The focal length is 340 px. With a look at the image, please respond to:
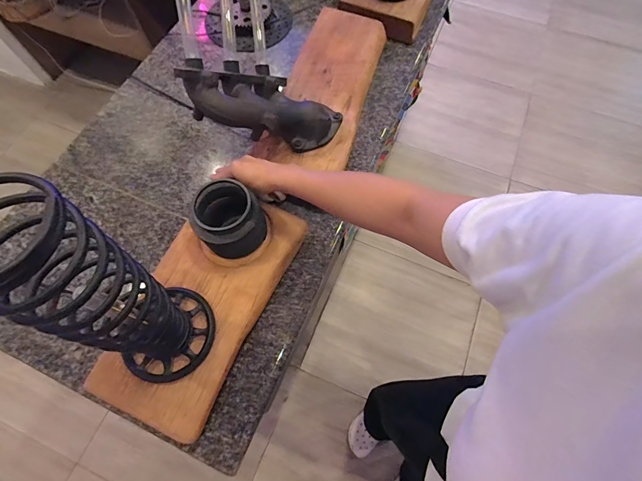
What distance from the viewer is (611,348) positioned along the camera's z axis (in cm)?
18.4

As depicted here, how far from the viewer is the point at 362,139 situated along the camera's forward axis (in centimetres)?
73.1

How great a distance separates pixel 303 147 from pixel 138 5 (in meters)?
1.063

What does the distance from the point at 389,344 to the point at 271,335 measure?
100.0cm

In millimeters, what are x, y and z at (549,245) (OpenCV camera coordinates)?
(153, 4, 228)

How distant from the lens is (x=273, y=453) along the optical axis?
1.278 meters

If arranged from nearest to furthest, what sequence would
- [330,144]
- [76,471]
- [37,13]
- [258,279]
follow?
[258,279] < [330,144] < [76,471] < [37,13]

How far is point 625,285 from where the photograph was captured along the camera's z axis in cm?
17.7

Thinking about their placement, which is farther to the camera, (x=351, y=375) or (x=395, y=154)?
(x=395, y=154)

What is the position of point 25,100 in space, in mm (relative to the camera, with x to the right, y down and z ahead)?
(-1739, -826, 2009)

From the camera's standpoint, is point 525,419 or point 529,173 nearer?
point 525,419

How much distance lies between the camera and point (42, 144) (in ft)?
6.009

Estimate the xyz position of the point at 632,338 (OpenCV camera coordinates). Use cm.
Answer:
(16.1, 5.0, 17.6)

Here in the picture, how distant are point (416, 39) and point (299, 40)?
29.4 centimetres

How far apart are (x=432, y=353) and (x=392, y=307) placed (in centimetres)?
24.4

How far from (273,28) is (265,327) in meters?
0.729

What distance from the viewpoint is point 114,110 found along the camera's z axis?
0.755 meters

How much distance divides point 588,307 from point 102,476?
5.378 ft

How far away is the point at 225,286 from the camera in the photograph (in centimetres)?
54.0

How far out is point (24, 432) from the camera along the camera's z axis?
1.320 m

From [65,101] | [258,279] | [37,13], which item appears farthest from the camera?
[65,101]

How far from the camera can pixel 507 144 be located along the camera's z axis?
6.224 feet

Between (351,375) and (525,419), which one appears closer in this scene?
(525,419)
